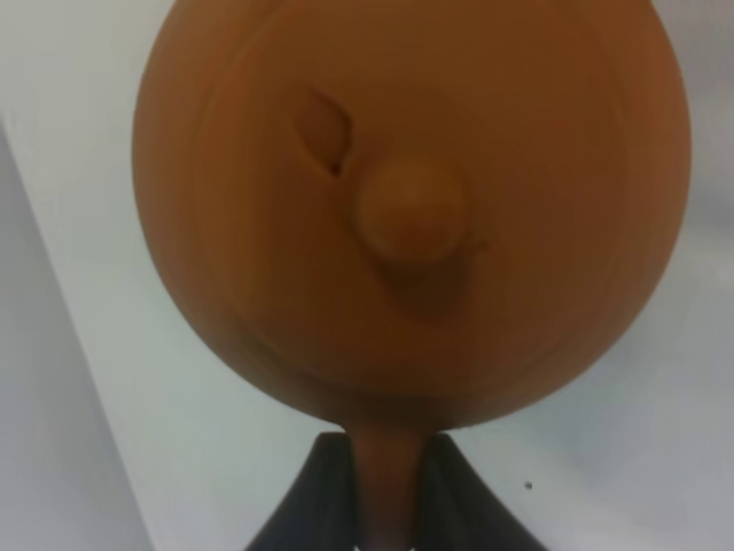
Taking depth into account, the spot at pixel (710,335) and the spot at pixel (48,440) are 26 cm apart.
The spot at pixel (48,440) is at a depth of 30 cm.
In camera coordinates, the spot at pixel (178,512) has a depth of 30 cm.
The camera is separated from the spot at pixel (64,403) by 29 cm.
Looking through the camera, the spot at pixel (553,459) is about 21 cm away.
